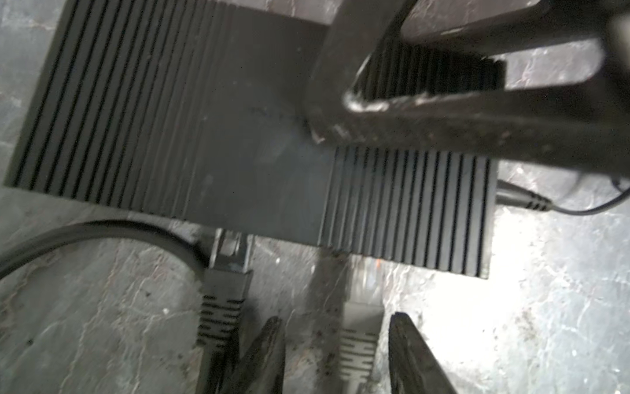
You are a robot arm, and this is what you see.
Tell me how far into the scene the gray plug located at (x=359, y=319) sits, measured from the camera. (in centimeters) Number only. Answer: 10
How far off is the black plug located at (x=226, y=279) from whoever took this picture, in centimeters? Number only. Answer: 10
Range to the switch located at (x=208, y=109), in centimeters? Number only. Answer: 9
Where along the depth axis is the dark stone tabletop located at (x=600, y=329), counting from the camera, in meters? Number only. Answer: 0.11
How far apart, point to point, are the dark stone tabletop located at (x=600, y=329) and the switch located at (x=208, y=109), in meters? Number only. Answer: 0.16
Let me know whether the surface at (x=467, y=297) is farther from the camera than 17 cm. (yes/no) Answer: No.
